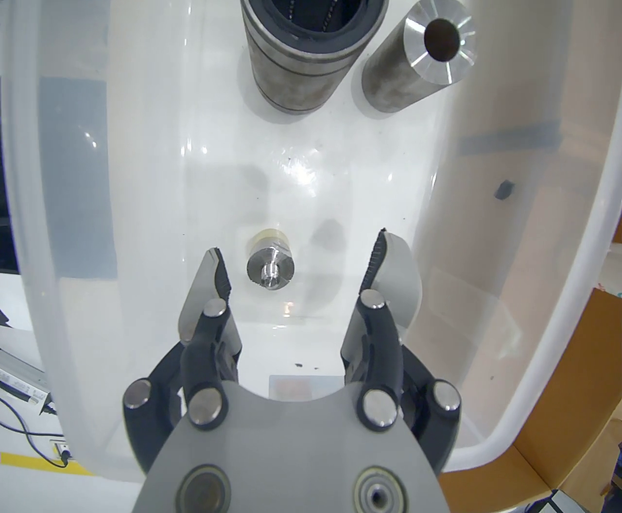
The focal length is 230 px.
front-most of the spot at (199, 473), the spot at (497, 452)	the spot at (199, 473)
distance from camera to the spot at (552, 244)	0.092 m
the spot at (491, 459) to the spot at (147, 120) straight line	0.269 m
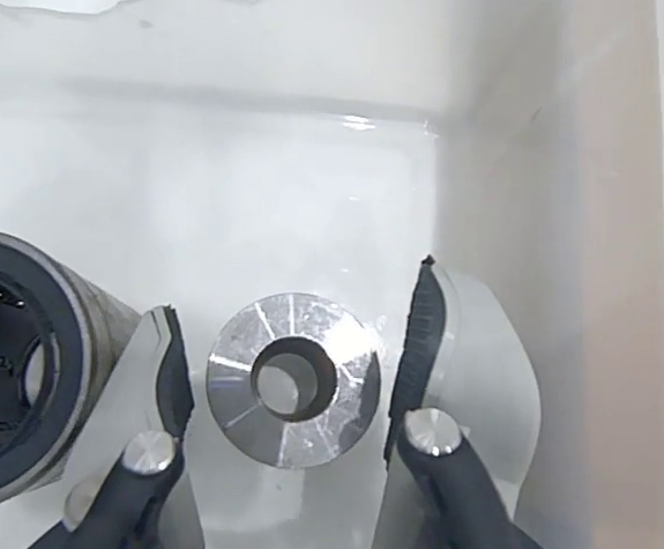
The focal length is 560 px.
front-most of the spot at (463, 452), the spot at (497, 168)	the spot at (463, 452)
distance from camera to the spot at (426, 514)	0.080 m
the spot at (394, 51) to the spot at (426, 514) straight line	0.128 m
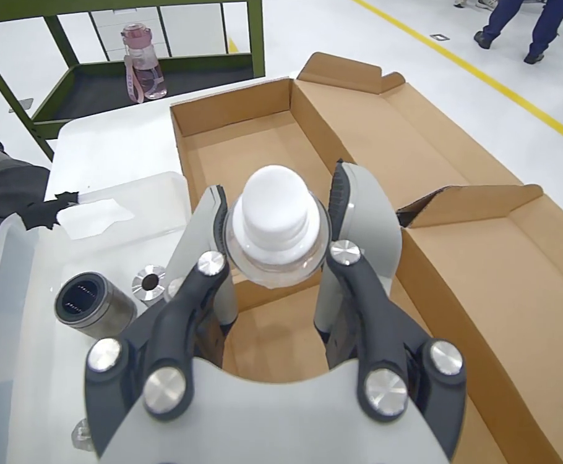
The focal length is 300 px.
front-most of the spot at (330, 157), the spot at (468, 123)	the spot at (330, 157)
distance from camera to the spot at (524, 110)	1.445 m
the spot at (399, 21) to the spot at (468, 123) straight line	1.357 m
